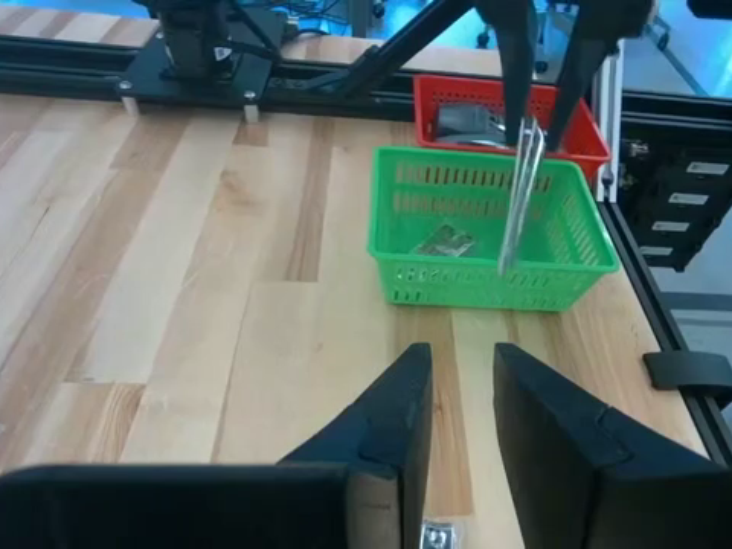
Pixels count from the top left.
Prompt: Is advancing the gripper 700 mm enough to take its fingertips past the green tray at pixel 439,188?
Response: Yes

Prompt: Can you tell me whether moving the gripper 600 mm forward would leave its fingertips short of the red tray at pixel 439,90?
Response: No

Prompt: With the red tray at pixel 439,90 as the reference, is the green tray at pixel 439,188 down or up on screen?
Response: down

